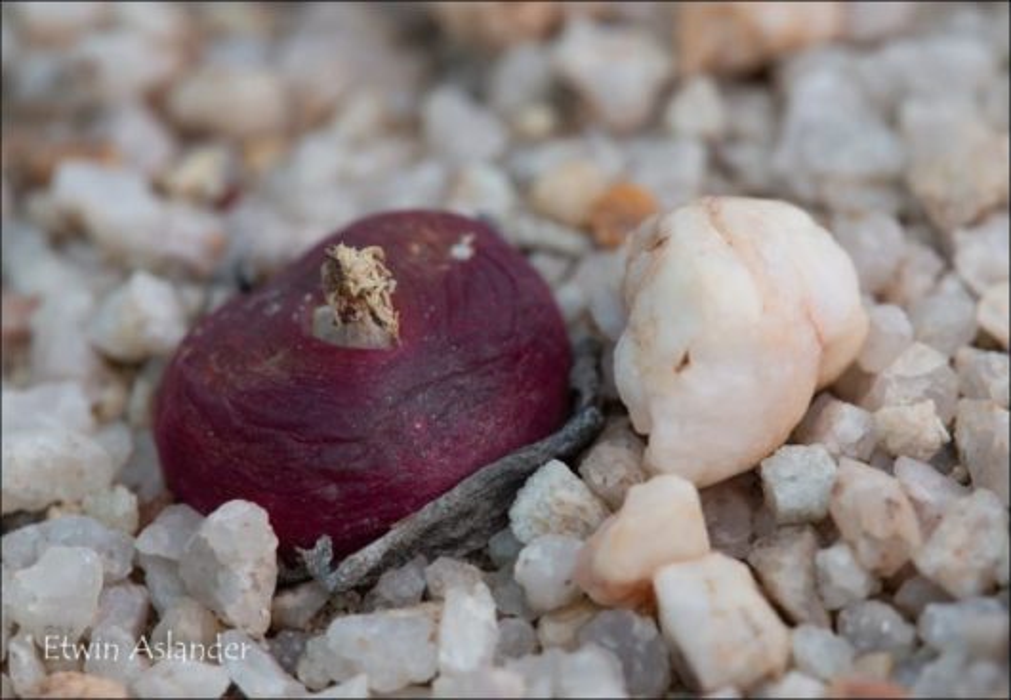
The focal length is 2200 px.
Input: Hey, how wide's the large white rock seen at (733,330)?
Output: 1.3cm
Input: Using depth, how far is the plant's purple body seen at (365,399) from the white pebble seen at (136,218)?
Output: 2.8cm
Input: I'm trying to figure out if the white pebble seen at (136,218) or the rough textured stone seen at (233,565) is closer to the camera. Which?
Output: the rough textured stone
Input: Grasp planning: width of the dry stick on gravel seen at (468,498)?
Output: 0.3cm
